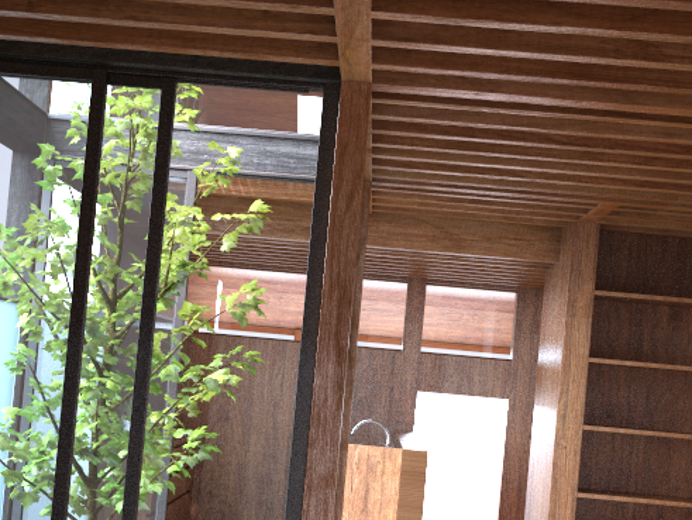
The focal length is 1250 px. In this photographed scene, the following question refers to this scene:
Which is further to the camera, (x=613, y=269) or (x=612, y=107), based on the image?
(x=613, y=269)

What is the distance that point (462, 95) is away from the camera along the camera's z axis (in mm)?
4244

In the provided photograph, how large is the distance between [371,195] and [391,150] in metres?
1.22

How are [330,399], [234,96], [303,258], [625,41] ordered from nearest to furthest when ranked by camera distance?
[625,41]
[330,399]
[234,96]
[303,258]

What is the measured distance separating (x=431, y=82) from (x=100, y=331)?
1388 millimetres

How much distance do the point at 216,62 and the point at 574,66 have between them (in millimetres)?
1172

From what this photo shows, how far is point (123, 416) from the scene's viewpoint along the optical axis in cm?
418

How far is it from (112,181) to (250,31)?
87 cm

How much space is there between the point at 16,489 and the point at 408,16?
2034 mm

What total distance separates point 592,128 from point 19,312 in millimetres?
2170

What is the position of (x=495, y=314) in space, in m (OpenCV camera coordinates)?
(1.14, 0.42, 9.59)

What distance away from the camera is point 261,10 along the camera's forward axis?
367 cm

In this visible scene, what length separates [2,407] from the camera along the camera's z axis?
415 centimetres

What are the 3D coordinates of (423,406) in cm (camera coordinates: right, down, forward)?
(73, 138, 1167)

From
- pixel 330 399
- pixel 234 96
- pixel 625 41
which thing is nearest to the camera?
pixel 625 41

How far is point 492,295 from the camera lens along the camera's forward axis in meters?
9.60

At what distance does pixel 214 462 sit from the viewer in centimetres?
946

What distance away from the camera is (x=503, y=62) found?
12.9ft

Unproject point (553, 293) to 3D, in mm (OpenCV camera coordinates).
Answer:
(1252, 207, 7578)

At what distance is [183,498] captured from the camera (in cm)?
902

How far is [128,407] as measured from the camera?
4.18m

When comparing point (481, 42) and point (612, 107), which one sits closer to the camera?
point (481, 42)

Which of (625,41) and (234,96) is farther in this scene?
(234,96)
